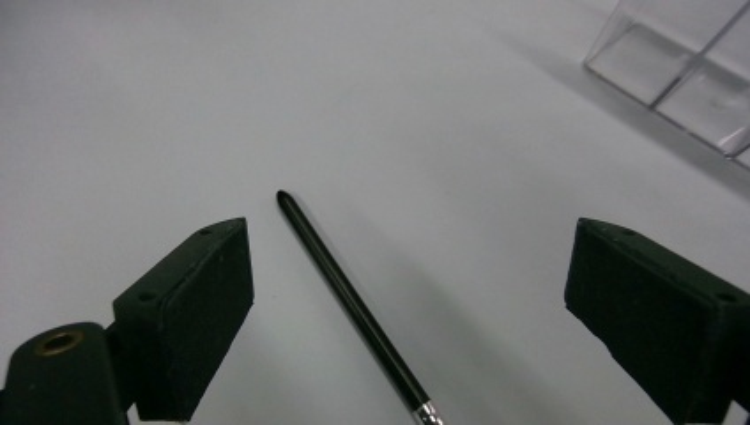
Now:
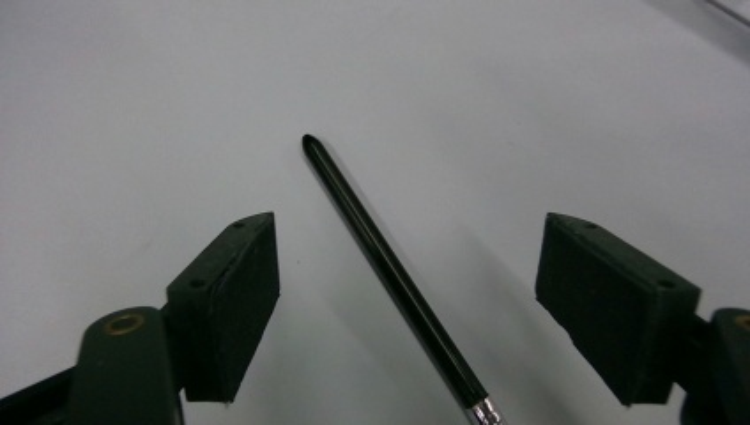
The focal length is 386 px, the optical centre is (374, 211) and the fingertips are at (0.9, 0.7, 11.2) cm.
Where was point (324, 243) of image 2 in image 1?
[297, 283]
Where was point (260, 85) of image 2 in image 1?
[241, 149]
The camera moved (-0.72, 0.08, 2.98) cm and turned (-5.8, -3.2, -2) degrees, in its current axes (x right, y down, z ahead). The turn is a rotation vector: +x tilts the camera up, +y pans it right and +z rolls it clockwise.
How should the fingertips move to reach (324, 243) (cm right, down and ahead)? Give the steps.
Match in image 1: (297, 283)
Lens distortion: small
Without the rotation = (297, 283) rotated by (5.8, 3.2, 2) degrees = (318, 240)
Disparity in x = 318 - 324 = -6 px, too small to triangulate
Depth by eye ≈ 12.9 cm
Right of the camera = (x - centre x) × depth / focal length = (324 - 374) × 12.9 / 386 = -1.7 cm
Down from the camera = (y - centre y) × depth / focal length = (243 - 211) × 12.9 / 386 = 1.1 cm
Offset = (right, down, depth) - fingertips = (-1.7, 1.1, 12.9) - (0.9, 0.7, 11.2) = (-2.6, 0.4, 1.7) cm
Is that point where the fingertips would close? maybe
